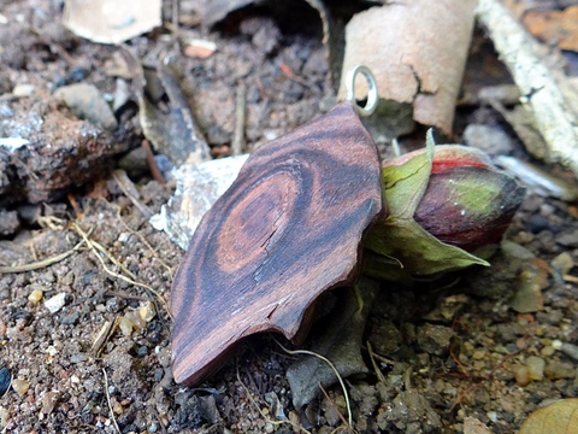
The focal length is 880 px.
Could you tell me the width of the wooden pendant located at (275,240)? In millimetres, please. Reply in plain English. Around 19 mm across.
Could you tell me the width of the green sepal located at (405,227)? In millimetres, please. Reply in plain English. Around 15 mm across.
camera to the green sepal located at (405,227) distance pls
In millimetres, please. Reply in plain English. Around 115 mm.
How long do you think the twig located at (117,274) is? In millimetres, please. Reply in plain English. About 19 mm.
